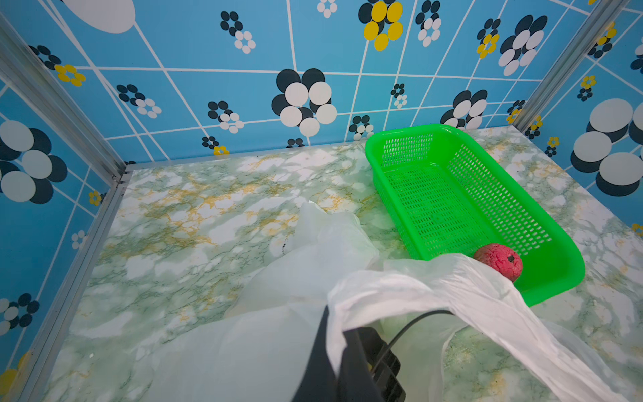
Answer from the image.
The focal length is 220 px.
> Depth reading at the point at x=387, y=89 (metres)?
0.583 m, roughly.
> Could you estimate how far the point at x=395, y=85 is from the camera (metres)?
That's 0.581 m.
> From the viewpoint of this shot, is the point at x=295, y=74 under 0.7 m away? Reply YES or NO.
YES
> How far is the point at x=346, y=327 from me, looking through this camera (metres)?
Roughly 0.080 m.
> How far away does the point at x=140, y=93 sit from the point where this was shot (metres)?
Looks like 0.453 m.
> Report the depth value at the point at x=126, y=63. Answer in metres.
The camera is 0.412 m from the point at x=126, y=63.
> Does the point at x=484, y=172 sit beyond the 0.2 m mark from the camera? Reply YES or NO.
YES
